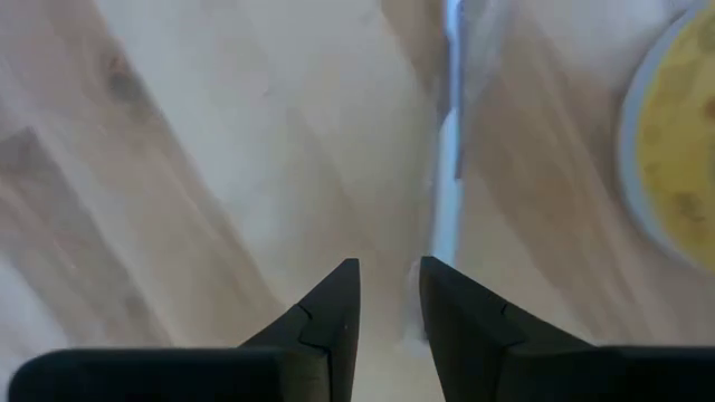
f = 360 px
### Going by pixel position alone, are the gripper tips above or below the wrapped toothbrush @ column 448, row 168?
below

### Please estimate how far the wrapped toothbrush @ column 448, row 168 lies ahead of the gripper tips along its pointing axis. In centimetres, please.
3.3

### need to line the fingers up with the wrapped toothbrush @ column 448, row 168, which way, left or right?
right

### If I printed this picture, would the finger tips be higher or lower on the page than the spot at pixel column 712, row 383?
higher

